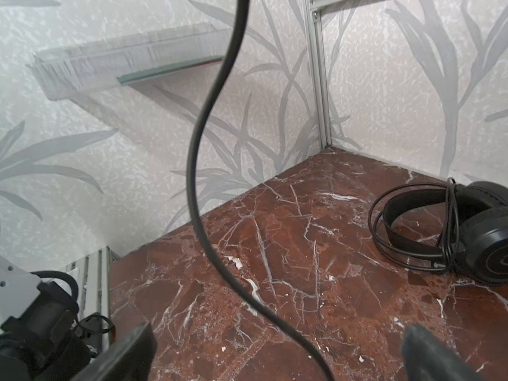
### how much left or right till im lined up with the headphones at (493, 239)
Right 0.278 m

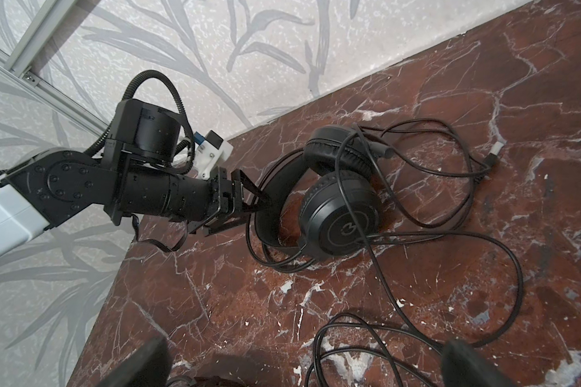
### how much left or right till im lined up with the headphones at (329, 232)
Right 0.034 m

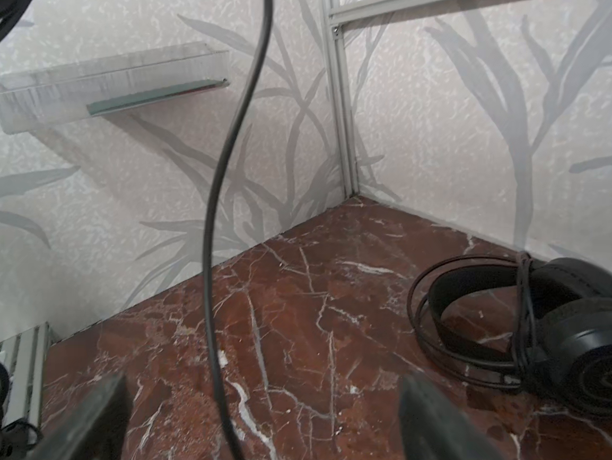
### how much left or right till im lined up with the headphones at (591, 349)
Right 0.290 m

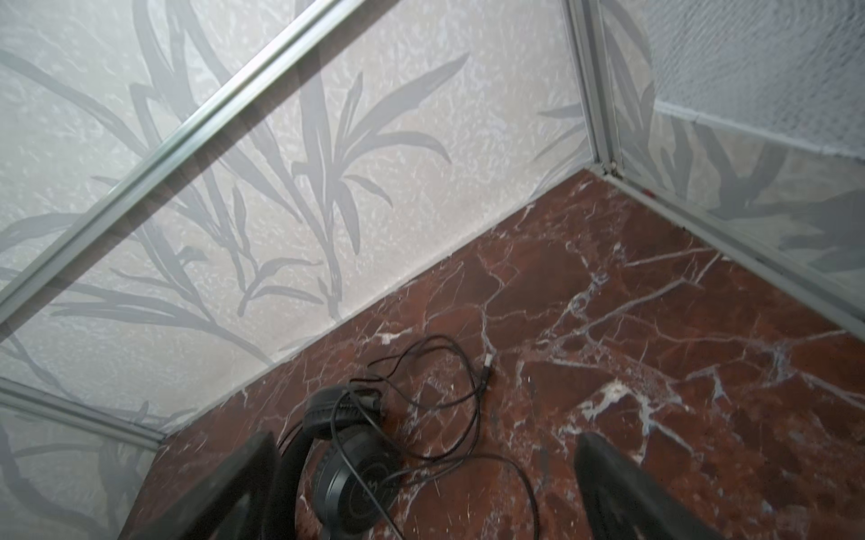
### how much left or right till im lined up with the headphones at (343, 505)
Left 0.074 m

